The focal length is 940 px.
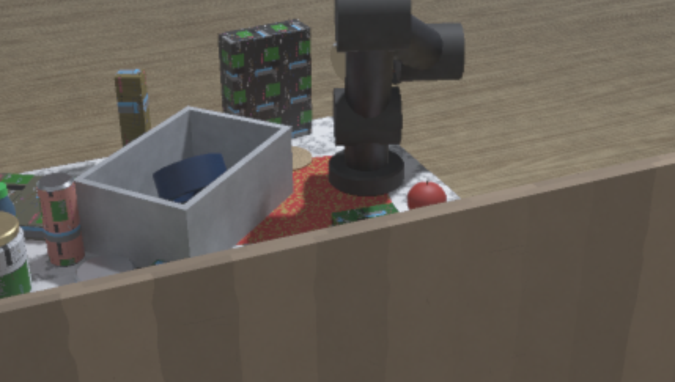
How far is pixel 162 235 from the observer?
4.290 ft

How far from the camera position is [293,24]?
1.681 m

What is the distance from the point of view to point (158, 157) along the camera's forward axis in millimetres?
1513

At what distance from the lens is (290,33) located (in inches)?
64.98

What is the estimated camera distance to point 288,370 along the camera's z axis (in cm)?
89.8

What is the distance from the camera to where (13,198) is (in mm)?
1494

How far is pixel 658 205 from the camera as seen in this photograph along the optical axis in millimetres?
999
